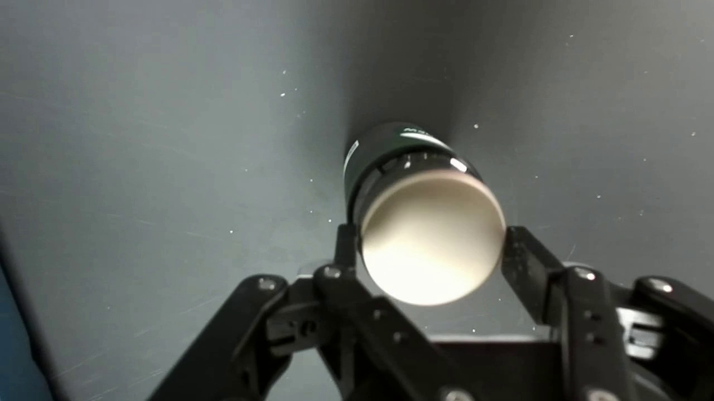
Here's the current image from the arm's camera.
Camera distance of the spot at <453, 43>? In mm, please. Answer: About 240 millimeters
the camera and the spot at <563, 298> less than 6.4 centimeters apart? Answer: No
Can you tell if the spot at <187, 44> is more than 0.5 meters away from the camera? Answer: No
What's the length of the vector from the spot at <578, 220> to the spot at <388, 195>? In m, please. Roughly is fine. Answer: About 0.20 meters
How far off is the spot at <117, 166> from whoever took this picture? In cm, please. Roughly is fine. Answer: About 25 centimeters
